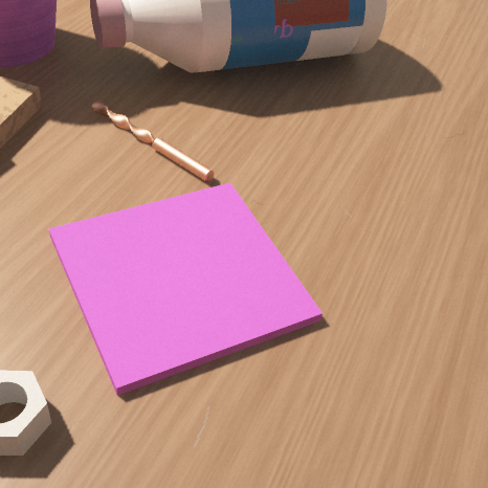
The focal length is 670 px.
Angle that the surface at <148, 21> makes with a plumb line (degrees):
16
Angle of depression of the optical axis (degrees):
45
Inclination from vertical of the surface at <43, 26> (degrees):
9
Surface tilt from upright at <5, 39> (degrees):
9
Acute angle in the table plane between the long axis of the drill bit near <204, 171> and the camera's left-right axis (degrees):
40
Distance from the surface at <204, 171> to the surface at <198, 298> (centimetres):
8
